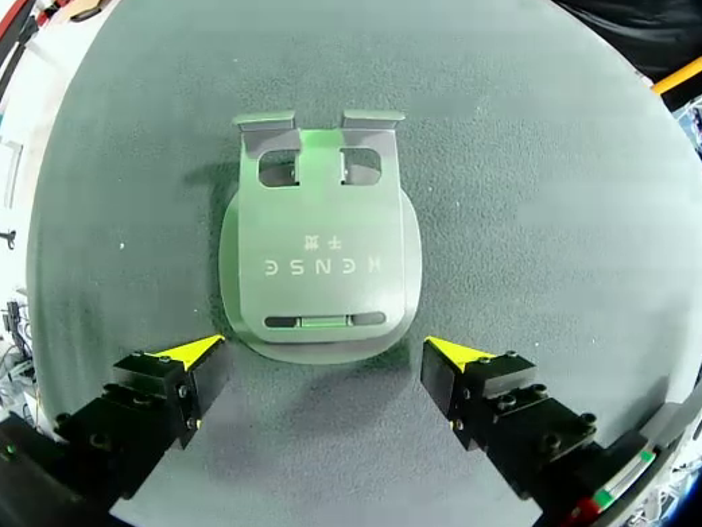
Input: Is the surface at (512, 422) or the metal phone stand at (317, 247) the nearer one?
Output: the surface at (512, 422)
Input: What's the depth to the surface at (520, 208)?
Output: roughly 12.5 cm
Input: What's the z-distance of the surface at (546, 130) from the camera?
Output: roughly 12.8 cm
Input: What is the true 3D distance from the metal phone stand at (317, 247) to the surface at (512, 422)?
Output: roughly 8.0 cm
